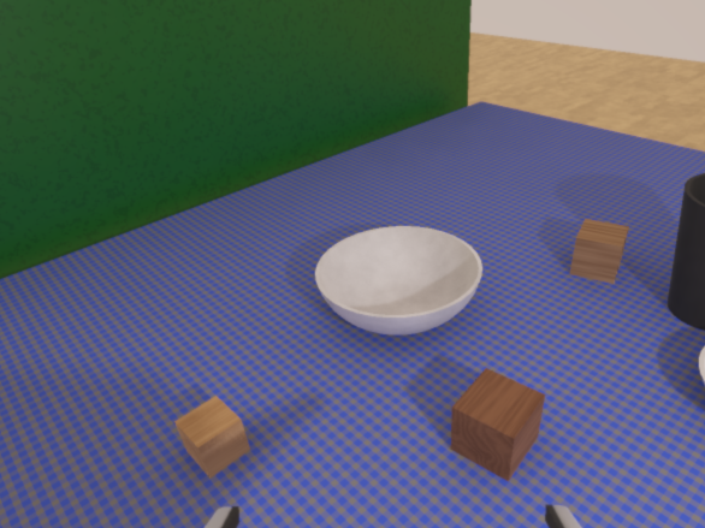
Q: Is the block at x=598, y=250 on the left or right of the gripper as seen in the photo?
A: right
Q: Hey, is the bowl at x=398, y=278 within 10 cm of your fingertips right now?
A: No
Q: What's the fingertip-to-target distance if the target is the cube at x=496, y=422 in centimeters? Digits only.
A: 14.7
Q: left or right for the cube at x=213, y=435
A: left
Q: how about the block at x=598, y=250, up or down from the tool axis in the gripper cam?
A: up
